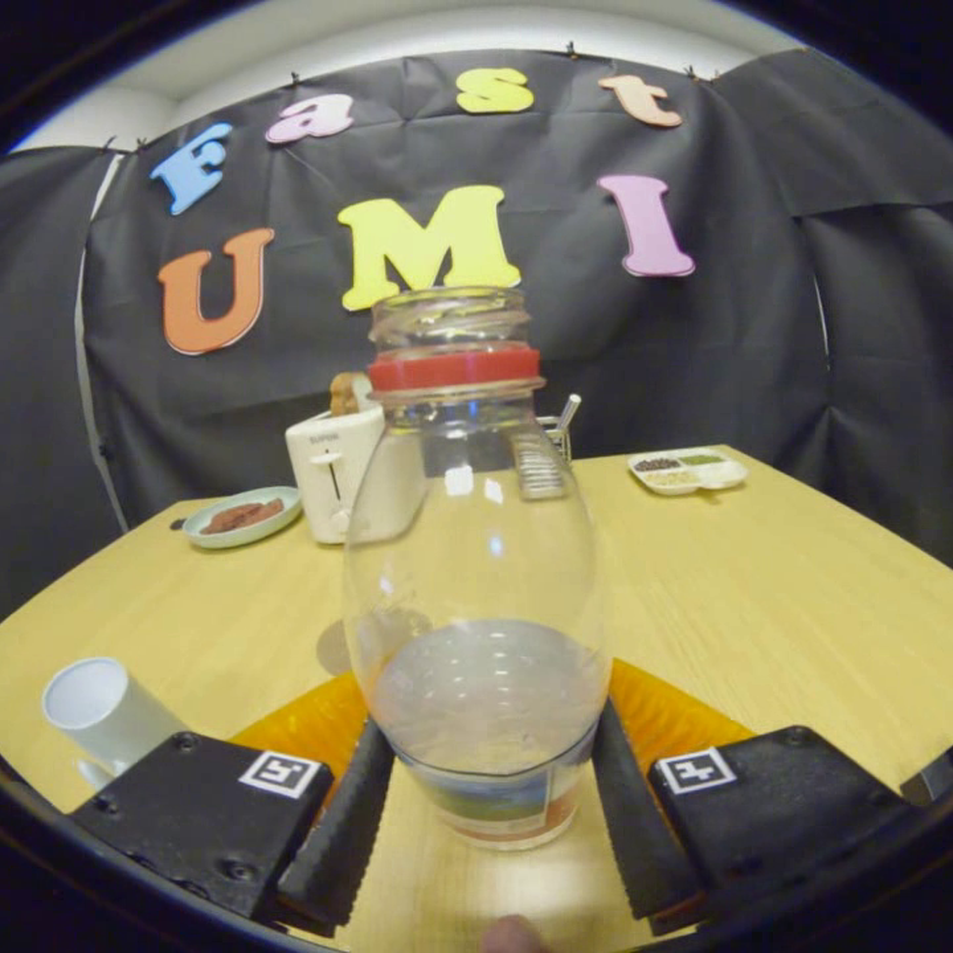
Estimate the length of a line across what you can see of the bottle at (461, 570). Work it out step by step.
Physical size ≈ 5.4 cm
Edge pixels: (346, 586), (594, 553)
Apparent size = √((594 − 346)² + (586 − 553)²) = 250 px
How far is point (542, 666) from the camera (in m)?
0.08
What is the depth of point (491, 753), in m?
0.08
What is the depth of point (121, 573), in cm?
46.8
